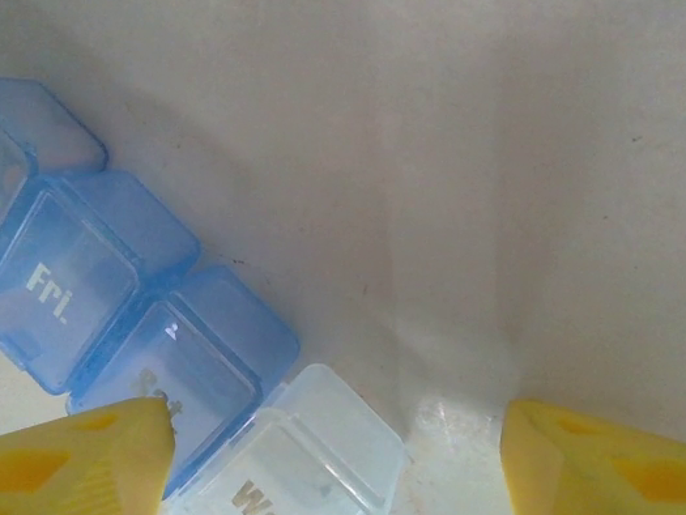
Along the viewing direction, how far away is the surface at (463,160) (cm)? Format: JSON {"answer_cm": 8.8}
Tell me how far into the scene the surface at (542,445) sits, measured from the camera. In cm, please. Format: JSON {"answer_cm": 8.0}
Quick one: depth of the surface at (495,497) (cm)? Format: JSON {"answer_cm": 10.2}
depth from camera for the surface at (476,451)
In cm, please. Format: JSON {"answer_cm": 10.1}
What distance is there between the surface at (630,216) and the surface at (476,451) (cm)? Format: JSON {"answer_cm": 5.2}
